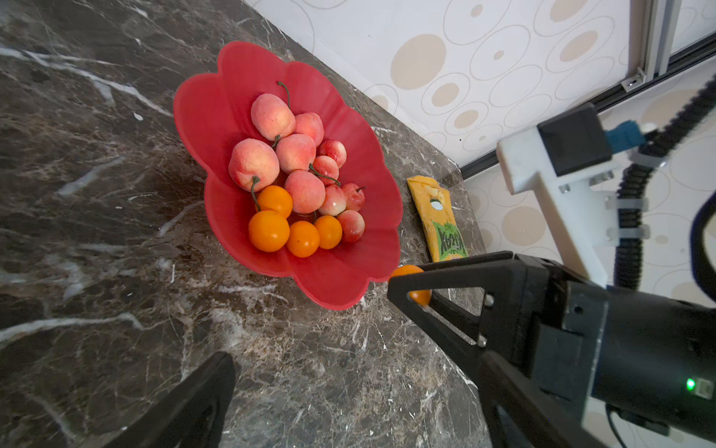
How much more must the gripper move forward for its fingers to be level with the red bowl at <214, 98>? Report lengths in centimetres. 16.0cm.
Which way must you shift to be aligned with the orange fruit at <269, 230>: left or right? left
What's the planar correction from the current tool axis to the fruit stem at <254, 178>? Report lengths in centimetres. Shift 8.4cm to the left and 2.4cm up.
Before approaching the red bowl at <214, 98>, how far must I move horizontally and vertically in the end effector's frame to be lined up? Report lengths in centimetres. The gripper should go 11.2cm to the left and 8.1cm up.
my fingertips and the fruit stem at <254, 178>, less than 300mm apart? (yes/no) yes
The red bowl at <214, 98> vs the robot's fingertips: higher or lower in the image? In the image, the red bowl at <214, 98> appears higher than the robot's fingertips.
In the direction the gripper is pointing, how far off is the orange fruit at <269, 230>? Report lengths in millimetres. Roughly 113mm.
